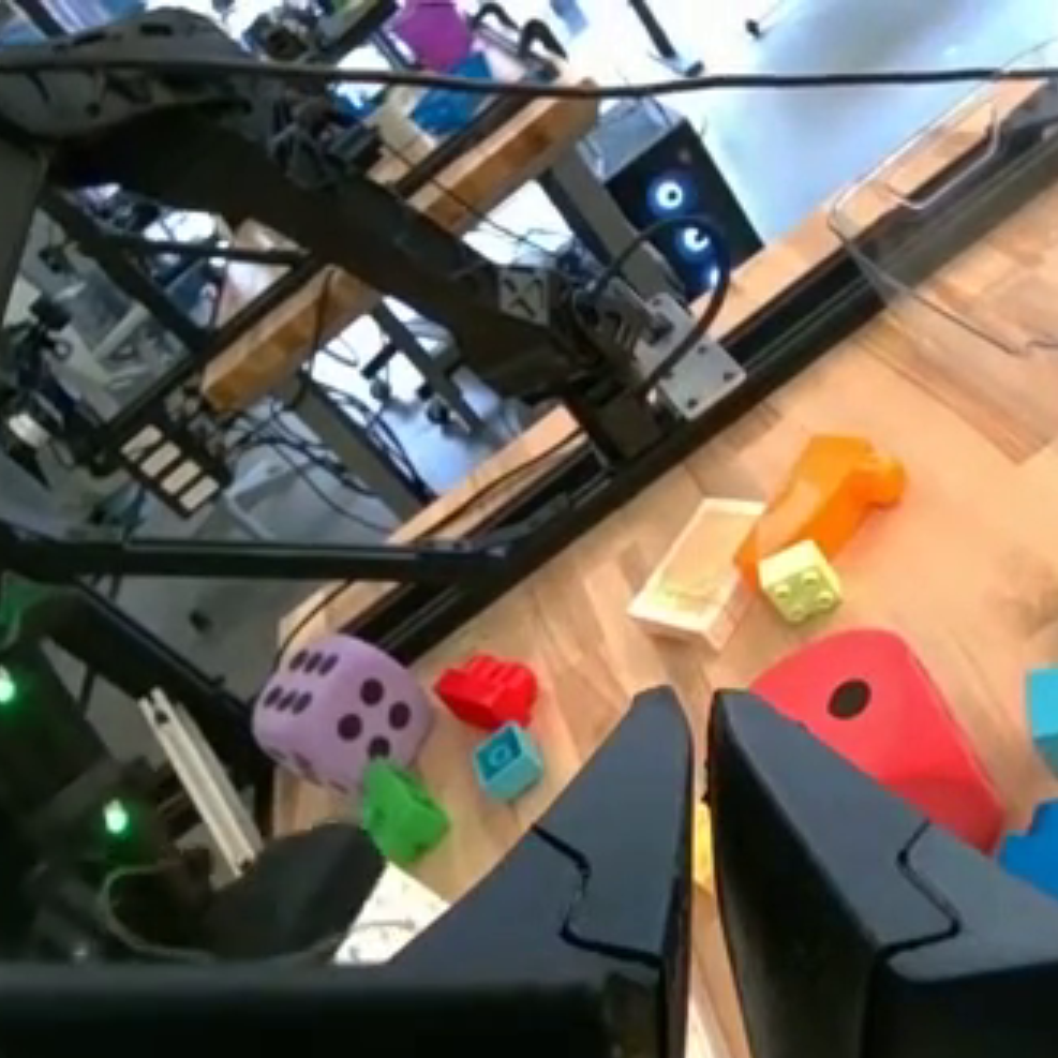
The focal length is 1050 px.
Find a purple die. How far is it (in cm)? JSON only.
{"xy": [345, 712], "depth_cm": 64.1}
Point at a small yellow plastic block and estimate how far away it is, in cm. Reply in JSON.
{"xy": [802, 590], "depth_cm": 54.4}
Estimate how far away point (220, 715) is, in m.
0.725
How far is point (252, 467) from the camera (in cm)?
214.4
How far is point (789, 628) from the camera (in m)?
0.558
